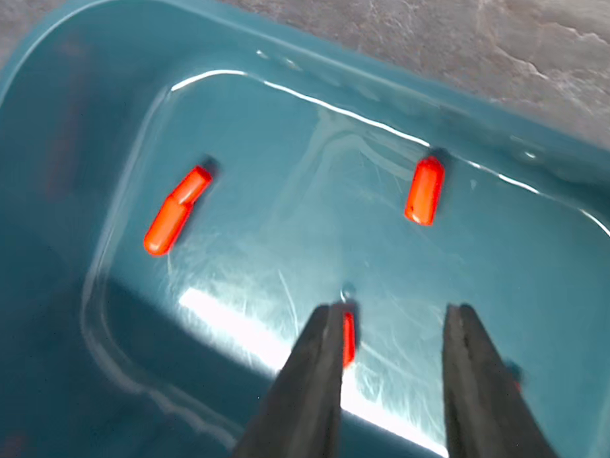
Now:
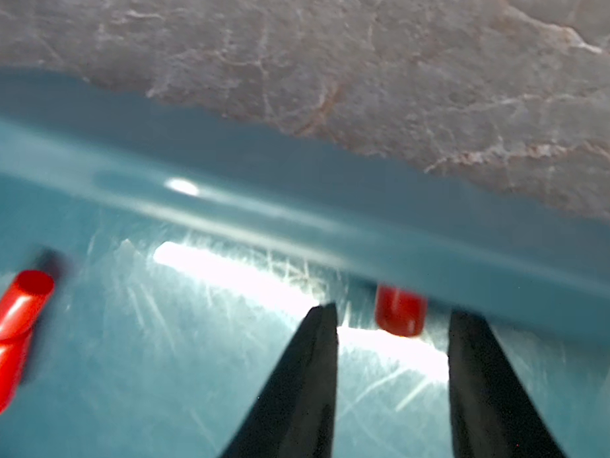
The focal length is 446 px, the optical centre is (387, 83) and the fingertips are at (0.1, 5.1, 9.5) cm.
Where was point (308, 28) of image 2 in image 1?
[384, 47]
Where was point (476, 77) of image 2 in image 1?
[476, 85]
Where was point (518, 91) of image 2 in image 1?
[499, 95]
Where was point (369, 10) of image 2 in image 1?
[419, 41]
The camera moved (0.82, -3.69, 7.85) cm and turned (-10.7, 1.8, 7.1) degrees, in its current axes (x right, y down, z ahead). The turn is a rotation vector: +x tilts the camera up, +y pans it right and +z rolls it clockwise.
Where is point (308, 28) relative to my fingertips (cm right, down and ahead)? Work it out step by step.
Same point in image 1: (384, 47)
Lens distortion: small
Without the rotation = (384, 47) rotated by (10.7, -1.8, -7.1) degrees = (360, -37)
Disparity in y = -37 - 28 = -65 px
Pixels from centre = -37 - 83 = -120 px
Depth = (focal length * move down - pixels from centre * move ahead) / disparity = (446 * (-3.69) - (-120) * 7.85) / (-65) = (-1645.74 - (-942)) / (-65) = -703.74 / (-65) = 10.8 cm
Right of the camera = (x - centre x) * depth / focal length = (308 - 387) * 10.8 / 446 = -1.9 cm
Down from the camera = (y - centre y) * depth / focal length = (28 - 83) * 10.8 / 446 = -1.3 cm
From the fingertips = (right, down, depth) - fingertips = (-1.9, -1.3, 10.8) - (0.1, 5.1, 9.5) = (-2.0, -6.4, 1.3) cm
Would the fingertips close on that exact spot? no
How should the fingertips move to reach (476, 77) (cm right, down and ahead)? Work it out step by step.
Same point in image 1: (476, 85)
Lens distortion: small
Without the rotation = (476, 85) rotated by (10.7, -1.8, -7.1) degrees = (457, -9)
Disparity in y = -9 - 77 = -86 px
Pixels from centre = -9 - 83 = -92 px
Depth = (focal length * move down - pixels from centre * move ahead) / disparity = (446 * (-3.69) - (-92) * 7.85) / (-86) = (-1645.74 - (-722.2)) / (-86) = -923.54 / (-86) = 10.7 cm
Right of the camera = (x - centre x) * depth / focal length = (476 - 387) * 10.7 / 446 = 2.1 cm
Down from the camera = (y - centre y) * depth / focal length = (77 - 83) * 10.7 / 446 = -0.1 cm
From the fingertips = (right, down, depth) - fingertips = (2.1, -0.1, 10.7) - (0.1, 5.1, 9.5) = (2.0, -5.2, 1.2) cm
Would the fingertips close on that exact spot? no
